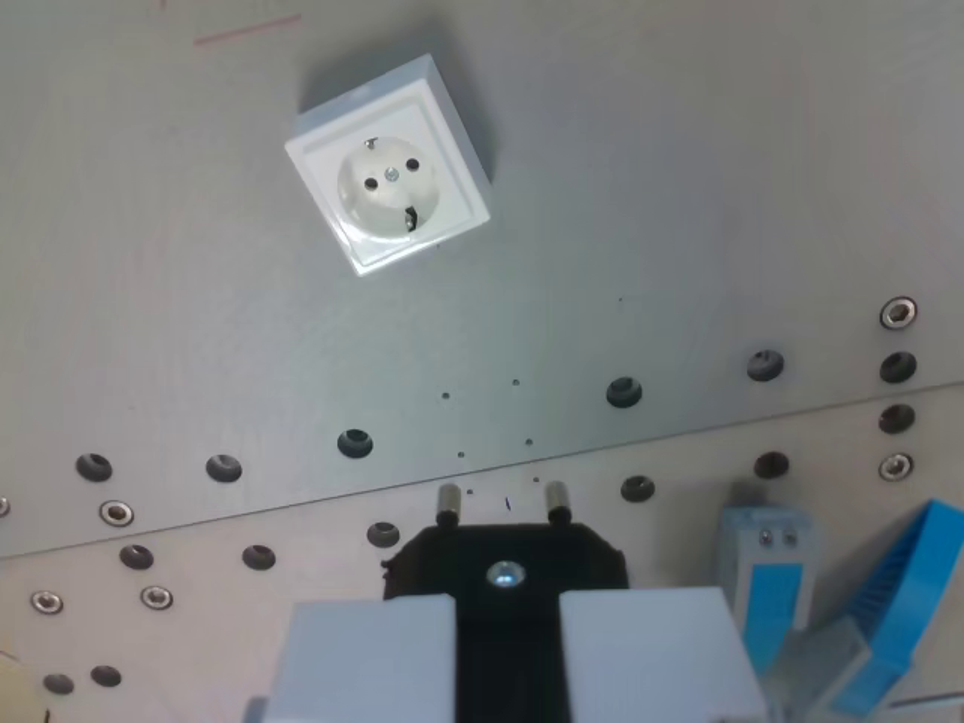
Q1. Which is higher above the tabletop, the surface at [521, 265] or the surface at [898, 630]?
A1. surface at [898, 630]

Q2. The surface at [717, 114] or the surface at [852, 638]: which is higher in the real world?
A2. surface at [852, 638]

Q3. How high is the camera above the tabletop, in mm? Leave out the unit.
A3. 399

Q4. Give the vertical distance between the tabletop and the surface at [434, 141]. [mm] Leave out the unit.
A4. 50

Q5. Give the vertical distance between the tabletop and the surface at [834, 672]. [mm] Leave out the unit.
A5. 34

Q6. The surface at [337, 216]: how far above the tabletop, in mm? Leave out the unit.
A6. 49

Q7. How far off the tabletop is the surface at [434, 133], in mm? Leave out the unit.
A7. 50

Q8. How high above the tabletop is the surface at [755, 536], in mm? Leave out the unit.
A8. 35

